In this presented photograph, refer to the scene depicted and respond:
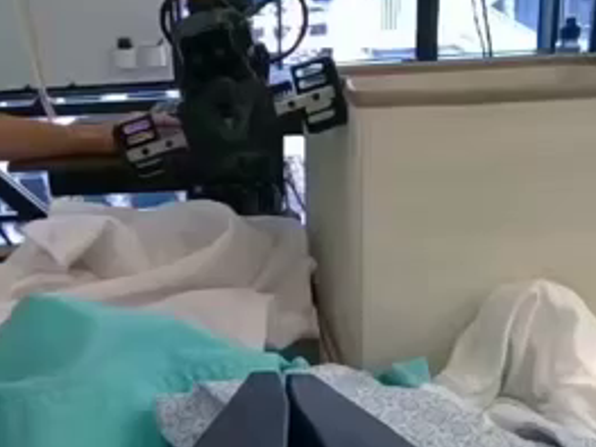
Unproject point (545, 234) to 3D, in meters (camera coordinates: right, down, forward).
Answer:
(0.152, 0.008, 0.476)

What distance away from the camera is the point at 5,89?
3434 mm

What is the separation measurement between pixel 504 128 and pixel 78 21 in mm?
3286

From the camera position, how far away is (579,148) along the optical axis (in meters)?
0.46

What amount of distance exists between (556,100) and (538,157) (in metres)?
0.03

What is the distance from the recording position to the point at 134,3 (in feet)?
11.15

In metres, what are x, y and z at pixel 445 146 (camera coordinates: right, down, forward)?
(0.085, -0.045, 0.450)

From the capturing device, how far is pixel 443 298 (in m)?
0.48

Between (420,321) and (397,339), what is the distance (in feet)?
0.06

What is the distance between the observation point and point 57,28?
133.92 inches

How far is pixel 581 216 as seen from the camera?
0.48 m

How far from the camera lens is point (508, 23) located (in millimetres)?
3666

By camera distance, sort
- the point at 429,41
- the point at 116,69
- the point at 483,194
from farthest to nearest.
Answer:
1. the point at 116,69
2. the point at 429,41
3. the point at 483,194

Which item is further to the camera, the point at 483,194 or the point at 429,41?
the point at 429,41

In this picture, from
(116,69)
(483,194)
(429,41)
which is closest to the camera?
(483,194)

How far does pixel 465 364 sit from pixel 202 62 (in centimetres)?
29.8

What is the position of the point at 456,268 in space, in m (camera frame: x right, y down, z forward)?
(0.098, 0.029, 0.475)

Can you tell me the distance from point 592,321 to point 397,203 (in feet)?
0.45

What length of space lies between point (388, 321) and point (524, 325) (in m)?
0.08

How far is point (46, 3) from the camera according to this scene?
11.109 feet

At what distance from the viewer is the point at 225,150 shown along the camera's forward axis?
54.7 centimetres

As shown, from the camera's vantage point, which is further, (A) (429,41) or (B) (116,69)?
(B) (116,69)
